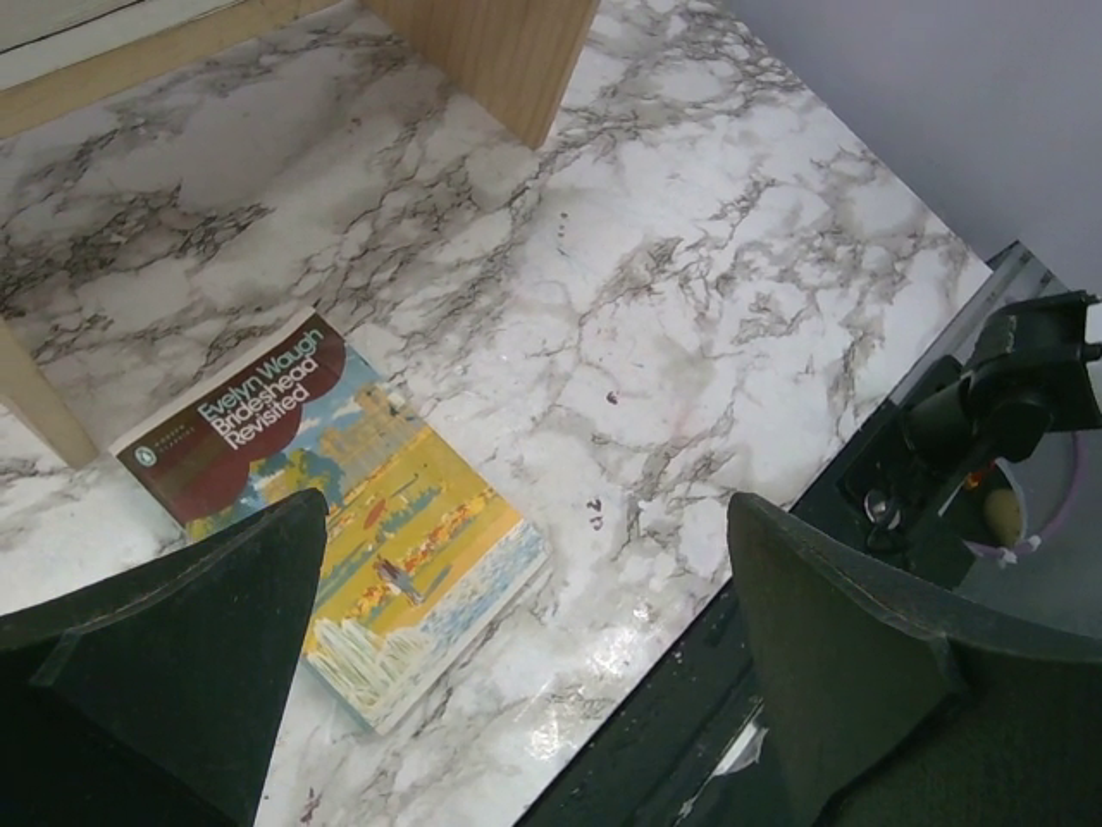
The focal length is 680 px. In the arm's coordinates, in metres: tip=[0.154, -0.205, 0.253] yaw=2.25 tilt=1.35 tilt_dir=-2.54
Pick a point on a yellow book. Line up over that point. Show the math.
Yellow book: pixel (372, 517)
Going straight down, the gripper lands at: (405, 648)
Offset right in the picture: about -0.024 m
Offset up in the picture: about 0.064 m
Picture right, in the arm's axes = (cos(yaw), sin(yaw)) = (cos(2.25), sin(2.25)) = (-0.628, 0.778)
Picture up, in the arm's axes = (-sin(yaw), cos(yaw)) = (-0.778, -0.628)
Move = offset right * picture right + offset up * picture up = -0.024 * (-0.628, 0.778) + 0.064 * (-0.778, -0.628) = (-0.035, -0.059) m
New position = tip + move = (0.154, -0.205) + (-0.035, -0.059) = (0.119, -0.264) m
Length of the move = sqrt((-0.035)^2 + (-0.059)^2) = 0.069 m
Lined up before the move (within 0.02 m)? 0.069 >= 0.02, so no
